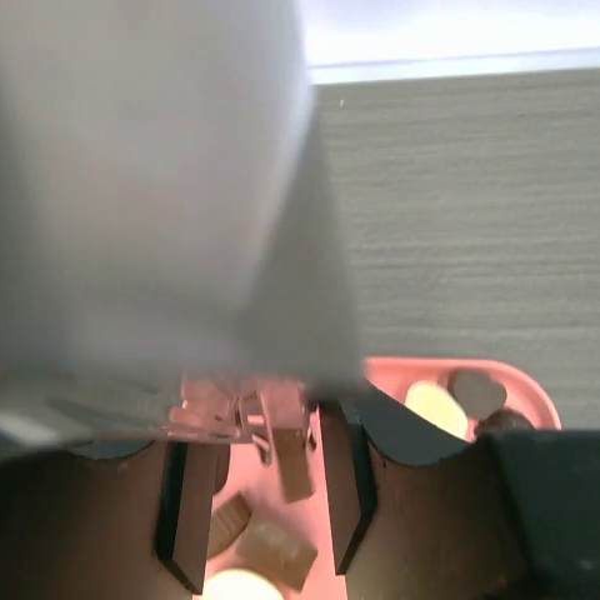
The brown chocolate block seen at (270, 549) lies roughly 12.9 cm from the fingertips.
